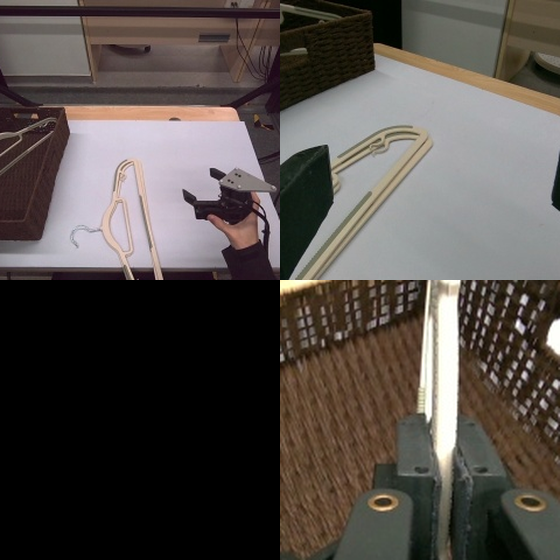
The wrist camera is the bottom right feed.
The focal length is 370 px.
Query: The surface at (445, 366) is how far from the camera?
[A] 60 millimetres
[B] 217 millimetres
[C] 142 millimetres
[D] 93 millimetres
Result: [D]
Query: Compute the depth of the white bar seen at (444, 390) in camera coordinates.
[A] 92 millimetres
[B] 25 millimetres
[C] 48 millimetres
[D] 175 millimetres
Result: [A]
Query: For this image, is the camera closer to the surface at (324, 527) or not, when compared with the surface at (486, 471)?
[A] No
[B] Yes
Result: [A]
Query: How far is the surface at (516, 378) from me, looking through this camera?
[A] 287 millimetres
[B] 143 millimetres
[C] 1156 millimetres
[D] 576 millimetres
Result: [A]
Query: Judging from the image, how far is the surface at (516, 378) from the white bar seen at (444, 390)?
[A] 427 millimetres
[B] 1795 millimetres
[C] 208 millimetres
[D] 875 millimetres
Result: [C]
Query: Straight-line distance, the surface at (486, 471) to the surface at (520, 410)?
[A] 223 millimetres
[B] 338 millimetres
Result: [A]
